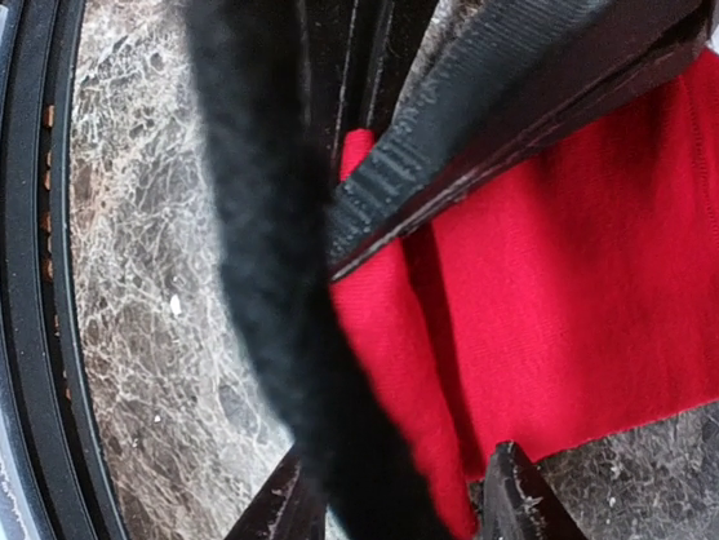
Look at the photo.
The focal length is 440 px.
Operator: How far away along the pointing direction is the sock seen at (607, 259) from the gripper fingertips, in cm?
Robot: 3.2cm more.
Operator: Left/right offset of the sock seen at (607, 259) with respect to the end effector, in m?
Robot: It comes to 0.044m to the right.
